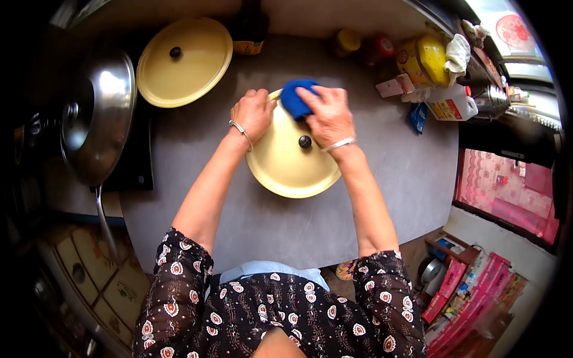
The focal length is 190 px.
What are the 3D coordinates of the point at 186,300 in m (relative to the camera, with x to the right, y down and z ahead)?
(-0.120, 0.148, 0.163)

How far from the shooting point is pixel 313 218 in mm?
549

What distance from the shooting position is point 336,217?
1.862 feet

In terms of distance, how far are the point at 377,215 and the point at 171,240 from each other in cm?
33.3

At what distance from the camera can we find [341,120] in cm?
28.9

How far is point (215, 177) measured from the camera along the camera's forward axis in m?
0.27

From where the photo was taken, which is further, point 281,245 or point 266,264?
point 281,245

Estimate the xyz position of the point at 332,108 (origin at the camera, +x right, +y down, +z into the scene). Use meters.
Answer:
(0.077, -0.115, 0.285)

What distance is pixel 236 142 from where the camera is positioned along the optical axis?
11.42 inches

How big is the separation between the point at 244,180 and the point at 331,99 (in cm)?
30.5

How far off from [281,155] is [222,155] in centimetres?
12.1

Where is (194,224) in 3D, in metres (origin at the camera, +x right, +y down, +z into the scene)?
(-0.137, 0.070, 0.248)

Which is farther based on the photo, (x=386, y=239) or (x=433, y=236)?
(x=433, y=236)

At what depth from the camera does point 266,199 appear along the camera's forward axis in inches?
19.89

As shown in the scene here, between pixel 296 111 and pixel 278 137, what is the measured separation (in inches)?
2.52

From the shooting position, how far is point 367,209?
0.29 metres

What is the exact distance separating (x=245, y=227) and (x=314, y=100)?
0.38 m

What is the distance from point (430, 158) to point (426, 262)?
7.933 feet

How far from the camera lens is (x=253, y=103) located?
30.0cm

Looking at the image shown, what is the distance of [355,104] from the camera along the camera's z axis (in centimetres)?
52.5

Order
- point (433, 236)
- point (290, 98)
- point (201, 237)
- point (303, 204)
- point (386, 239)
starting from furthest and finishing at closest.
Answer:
point (433, 236)
point (303, 204)
point (290, 98)
point (386, 239)
point (201, 237)

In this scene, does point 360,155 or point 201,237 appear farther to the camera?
point 360,155

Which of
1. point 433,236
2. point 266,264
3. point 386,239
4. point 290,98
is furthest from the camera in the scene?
point 433,236
